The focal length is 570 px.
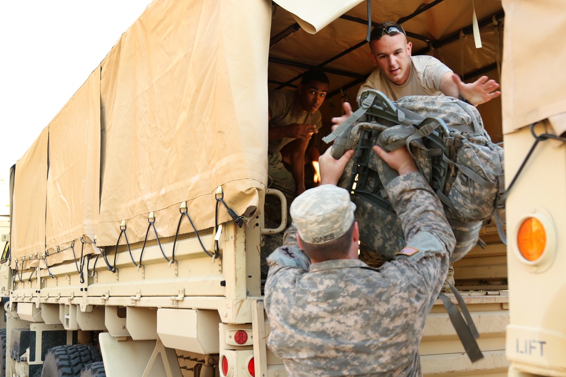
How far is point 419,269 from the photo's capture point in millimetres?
1994

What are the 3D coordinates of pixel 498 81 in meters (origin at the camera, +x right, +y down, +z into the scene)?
(1.61, -0.80, 4.27)

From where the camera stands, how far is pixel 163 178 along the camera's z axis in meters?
3.31

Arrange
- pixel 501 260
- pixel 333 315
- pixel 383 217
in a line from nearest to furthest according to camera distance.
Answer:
pixel 333 315 → pixel 383 217 → pixel 501 260

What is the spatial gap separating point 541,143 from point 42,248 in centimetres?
585

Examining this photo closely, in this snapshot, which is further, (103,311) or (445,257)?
(103,311)

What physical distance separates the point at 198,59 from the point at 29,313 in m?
5.30

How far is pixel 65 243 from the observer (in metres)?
5.23

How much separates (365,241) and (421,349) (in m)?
0.55

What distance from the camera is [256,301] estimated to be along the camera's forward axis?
97.7 inches

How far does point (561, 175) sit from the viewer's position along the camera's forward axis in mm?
1322

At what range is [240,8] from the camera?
8.66 ft

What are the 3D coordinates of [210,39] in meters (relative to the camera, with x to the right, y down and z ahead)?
(-0.36, -0.74, 2.85)

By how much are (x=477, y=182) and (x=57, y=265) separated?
4.75m

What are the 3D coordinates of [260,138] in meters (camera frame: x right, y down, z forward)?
(-0.10, -0.23, 2.57)

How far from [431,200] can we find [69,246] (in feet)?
12.5

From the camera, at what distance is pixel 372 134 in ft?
8.32

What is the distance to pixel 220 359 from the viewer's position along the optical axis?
260cm

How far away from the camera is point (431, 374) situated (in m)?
2.58

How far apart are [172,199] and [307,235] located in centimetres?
137

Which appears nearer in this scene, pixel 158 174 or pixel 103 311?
pixel 158 174

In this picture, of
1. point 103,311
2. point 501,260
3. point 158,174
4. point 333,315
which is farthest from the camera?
point 103,311

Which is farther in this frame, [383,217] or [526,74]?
[383,217]
